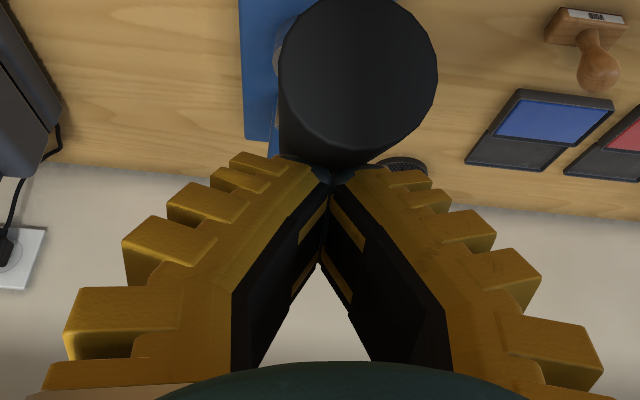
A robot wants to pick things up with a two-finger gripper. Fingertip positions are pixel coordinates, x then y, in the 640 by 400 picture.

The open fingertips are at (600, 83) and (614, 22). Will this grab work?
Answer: Yes

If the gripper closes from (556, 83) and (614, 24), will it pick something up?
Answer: Yes

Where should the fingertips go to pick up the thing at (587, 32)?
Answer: [[559, 52], [627, 63]]

